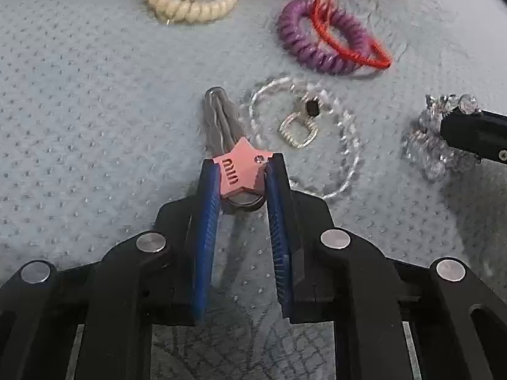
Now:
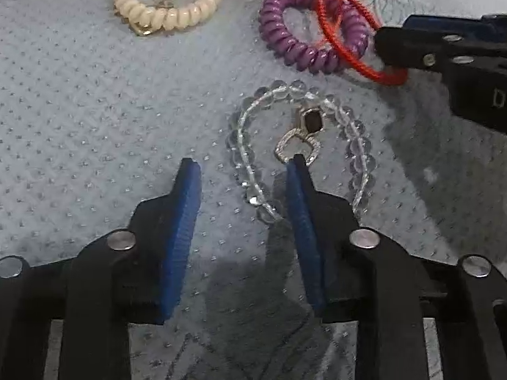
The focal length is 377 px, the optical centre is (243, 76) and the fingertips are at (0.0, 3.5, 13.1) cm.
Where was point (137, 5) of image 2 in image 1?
out of view
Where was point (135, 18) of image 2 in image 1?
[162, 7]
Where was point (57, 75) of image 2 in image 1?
[88, 48]
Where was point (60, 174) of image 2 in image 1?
[89, 130]
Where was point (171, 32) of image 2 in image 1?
[192, 23]
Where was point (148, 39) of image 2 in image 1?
[172, 26]
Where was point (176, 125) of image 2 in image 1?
[195, 99]
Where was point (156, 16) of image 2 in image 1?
[180, 7]
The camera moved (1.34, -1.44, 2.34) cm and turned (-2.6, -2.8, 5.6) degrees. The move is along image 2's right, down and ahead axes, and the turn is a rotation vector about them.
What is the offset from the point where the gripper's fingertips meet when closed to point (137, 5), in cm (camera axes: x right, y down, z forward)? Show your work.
Match in image 1: out of view, so can't triangulate
Estimated depth ≈ 16.9 cm
Right of the camera ≈ -5.0 cm
Down from the camera ≈ -3.3 cm
From the fingertips = (right, down, depth) - fingertips = (-5.0, -3.3, 16.9) - (0.0, 3.5, 13.1) = (-5.0, -6.8, 3.8) cm
Between the fingers? no
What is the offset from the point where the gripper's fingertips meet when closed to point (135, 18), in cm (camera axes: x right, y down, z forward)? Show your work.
Match in image 1: (162, 7)
Lens distortion: small
Corrected for the turn = (162, 7) rotated by (2.6, 2.8, -5.6) degrees = (173, -3)
Parallax in x = 173 - 135 = 38 px
Pixels from centre = 173 - 243 = -70 px
Depth = (focal length · move right - pixels from centre · move ahead) / parallax = (377 · 1.34 - (-70) · 2.34) / 38 = (505.18 - (-163.8)) / 38 = 668.98 / 38 = 17.6 cm
Right of the camera ≈ -5.2 cm
Down from the camera ≈ -2.8 cm
From the fingertips = (right, down, depth) - fingertips = (-5.2, -2.8, 17.6) - (0.0, 3.5, 13.1) = (-5.2, -6.3, 4.5) cm
Between the fingers? no
